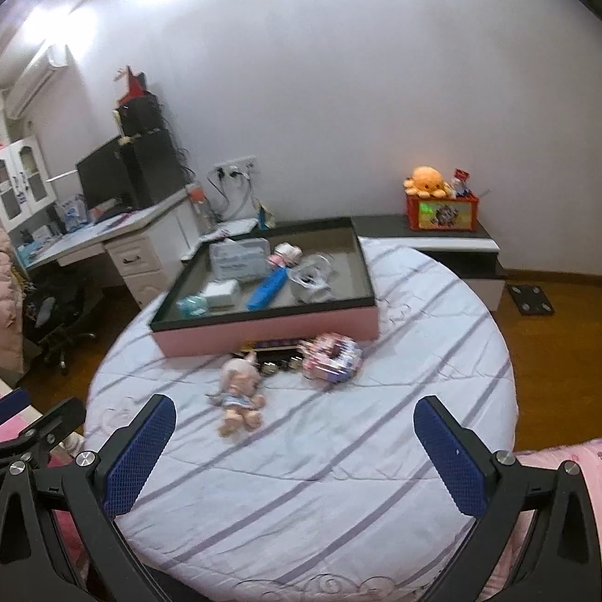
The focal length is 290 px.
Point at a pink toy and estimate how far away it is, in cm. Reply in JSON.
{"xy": [237, 396], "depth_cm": 26.3}
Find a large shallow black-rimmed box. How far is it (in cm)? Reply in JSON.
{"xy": [350, 314], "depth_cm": 29.6}
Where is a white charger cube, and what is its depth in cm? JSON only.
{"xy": [222, 293], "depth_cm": 40.6}
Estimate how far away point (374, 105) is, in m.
0.998
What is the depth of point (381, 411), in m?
0.243
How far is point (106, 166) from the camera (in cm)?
125.4
